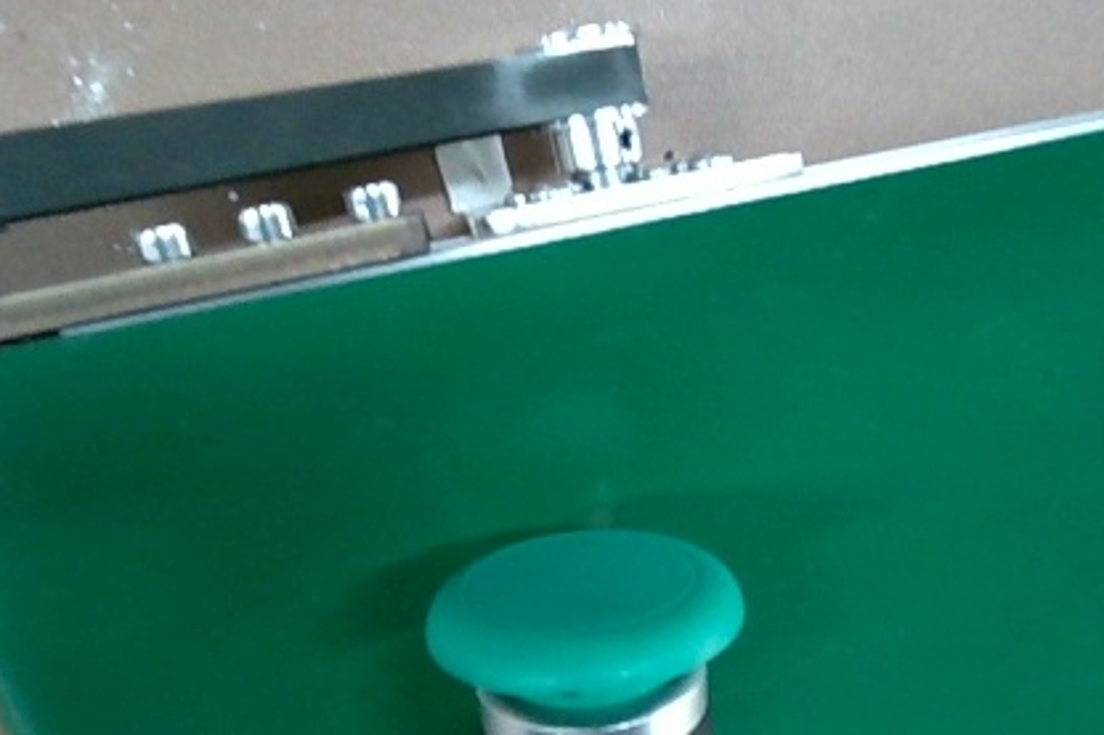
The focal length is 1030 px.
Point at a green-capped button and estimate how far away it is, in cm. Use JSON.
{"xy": [571, 622], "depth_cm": 12.3}
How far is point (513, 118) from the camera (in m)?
0.160
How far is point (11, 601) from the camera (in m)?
0.143
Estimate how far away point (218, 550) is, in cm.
14.6
